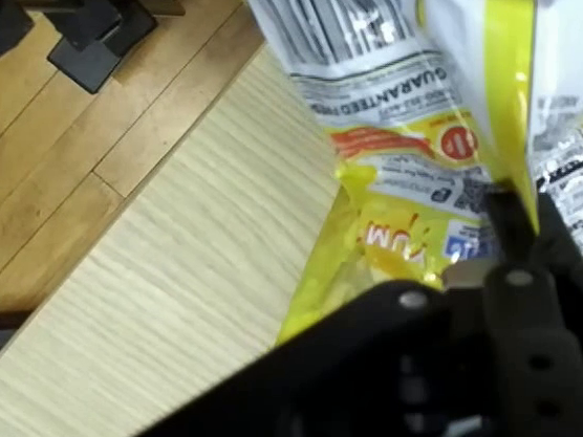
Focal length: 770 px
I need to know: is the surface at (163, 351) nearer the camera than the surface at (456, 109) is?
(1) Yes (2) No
2

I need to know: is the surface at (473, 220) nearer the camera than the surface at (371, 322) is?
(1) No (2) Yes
1

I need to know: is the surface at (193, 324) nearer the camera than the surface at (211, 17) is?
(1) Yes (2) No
1

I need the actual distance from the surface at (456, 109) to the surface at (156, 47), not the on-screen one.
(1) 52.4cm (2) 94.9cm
2

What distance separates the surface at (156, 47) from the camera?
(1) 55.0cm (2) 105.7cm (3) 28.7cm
2

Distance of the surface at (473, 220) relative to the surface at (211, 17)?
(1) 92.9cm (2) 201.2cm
1

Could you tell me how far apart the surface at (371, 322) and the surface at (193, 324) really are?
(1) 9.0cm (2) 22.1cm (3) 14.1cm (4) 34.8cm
2

